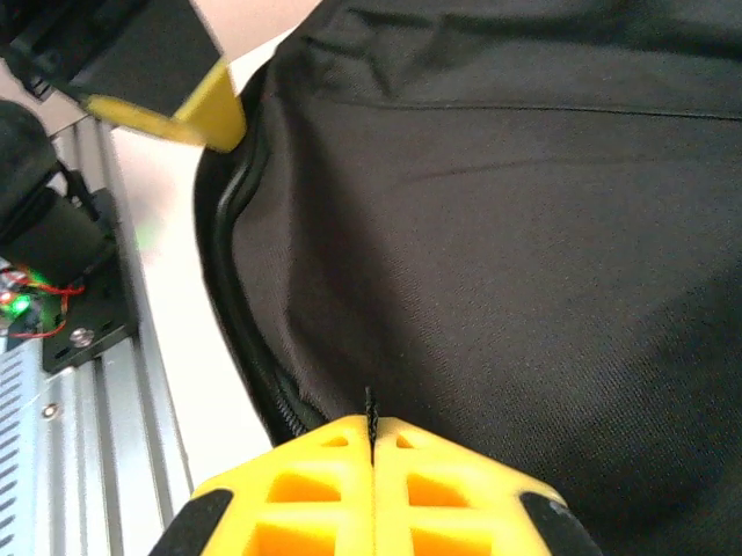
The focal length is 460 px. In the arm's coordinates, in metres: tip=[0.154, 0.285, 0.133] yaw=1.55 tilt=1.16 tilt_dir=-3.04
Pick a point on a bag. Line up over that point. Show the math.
Bag: pixel (573, 272)
Spot straight below the gripper: (436, 516)
Offset right in the picture ≈ 0.066 m
Offset up in the picture ≈ 0.088 m
Picture right, in the arm's axes = (cos(yaw), sin(yaw)) = (cos(1.55), sin(1.55)) = (0.021, 1.000)
Picture up, in the arm's axes = (-sin(yaw), cos(yaw)) = (-1.000, 0.021)
Move = offset right × picture right + offset up × picture up = 0.066 × (0.021, 1.000) + 0.088 × (-1.000, 0.021) = (-0.087, 0.068) m
New position = tip + move = (0.154, 0.285) + (-0.087, 0.068) = (0.067, 0.353) m
Length of the move = √((-0.087)² + 0.068²) = 0.110 m
Already lined up (within 0.02 m)? 0.110 ≥ 0.02, so no
